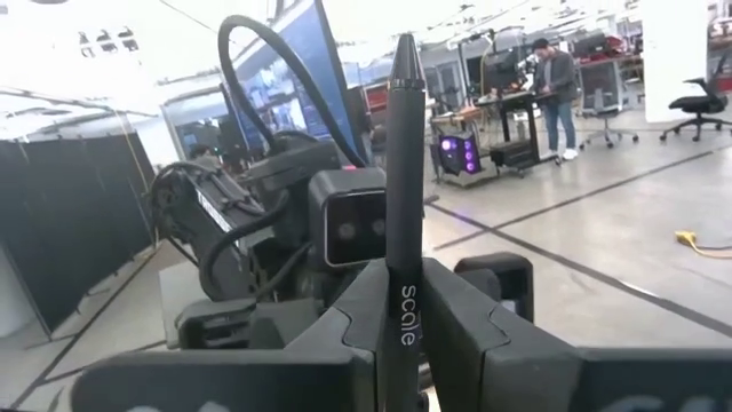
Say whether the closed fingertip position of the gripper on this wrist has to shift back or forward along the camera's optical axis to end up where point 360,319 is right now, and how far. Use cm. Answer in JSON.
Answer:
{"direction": "back", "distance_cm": 4.1}

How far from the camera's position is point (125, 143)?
14.829 feet

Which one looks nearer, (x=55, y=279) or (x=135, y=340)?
(x=135, y=340)

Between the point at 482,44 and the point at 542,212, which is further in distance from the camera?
the point at 482,44

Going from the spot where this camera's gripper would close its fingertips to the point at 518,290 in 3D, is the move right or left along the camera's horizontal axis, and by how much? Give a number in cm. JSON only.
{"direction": "right", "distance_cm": 7.4}

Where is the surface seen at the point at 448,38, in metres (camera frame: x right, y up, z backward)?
(1.104, 2.265, -4.944)

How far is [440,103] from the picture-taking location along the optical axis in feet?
16.606

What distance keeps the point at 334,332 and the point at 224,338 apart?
0.123 m

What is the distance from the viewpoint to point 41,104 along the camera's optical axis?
4271mm

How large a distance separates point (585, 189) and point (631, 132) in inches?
87.28

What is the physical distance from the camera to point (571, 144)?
180.03 inches

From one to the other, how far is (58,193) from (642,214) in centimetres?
507.8

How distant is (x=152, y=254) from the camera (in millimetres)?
4725

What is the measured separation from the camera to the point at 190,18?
440.2 cm

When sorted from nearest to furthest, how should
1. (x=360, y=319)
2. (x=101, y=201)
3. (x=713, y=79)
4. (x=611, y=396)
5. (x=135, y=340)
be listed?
(x=611, y=396) → (x=360, y=319) → (x=135, y=340) → (x=101, y=201) → (x=713, y=79)

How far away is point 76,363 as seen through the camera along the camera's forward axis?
2630 millimetres

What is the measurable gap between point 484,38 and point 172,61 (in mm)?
4084

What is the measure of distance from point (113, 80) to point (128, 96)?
0.769 ft

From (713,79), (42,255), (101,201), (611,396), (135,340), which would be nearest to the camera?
(611,396)

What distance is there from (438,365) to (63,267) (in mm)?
4332

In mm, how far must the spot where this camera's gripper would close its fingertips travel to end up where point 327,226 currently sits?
87

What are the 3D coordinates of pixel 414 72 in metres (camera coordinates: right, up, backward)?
(0.012, 0.034, -0.092)

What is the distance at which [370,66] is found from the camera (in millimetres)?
4909

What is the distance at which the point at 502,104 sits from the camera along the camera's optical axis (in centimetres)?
443.9

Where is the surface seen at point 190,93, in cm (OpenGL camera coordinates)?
(-225.3, 146.2, -471.8)

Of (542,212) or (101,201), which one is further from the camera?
(101,201)

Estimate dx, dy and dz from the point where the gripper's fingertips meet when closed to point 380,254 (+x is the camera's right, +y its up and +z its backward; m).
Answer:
(-0.003, -0.007, -0.095)
